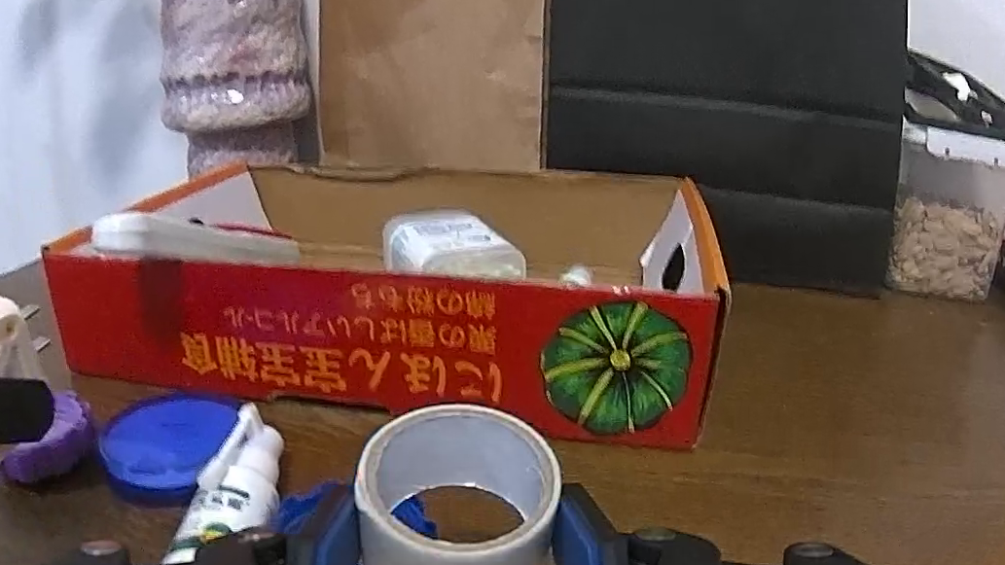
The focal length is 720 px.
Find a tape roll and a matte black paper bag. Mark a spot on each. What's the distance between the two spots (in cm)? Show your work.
Tape roll: at (431, 447), depth ~ 15.3 cm
Matte black paper bag: at (728, 31), depth ~ 42.8 cm
Difference in the image plane ~ 29.1 cm
Depth difference = 42.8 - 15.3 = 27.5 cm
Distance = sqrt(difference in the image plane**2 + depth difference**2) = sqrt(29.1**2 + 27.5**2) = 40.0 cm
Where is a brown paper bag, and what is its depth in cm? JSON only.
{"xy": [431, 9], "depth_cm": 52.3}
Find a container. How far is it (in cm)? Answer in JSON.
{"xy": [966, 145], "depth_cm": 39.6}
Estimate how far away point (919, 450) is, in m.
0.276
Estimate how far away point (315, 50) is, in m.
0.613
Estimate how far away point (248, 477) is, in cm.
22.8
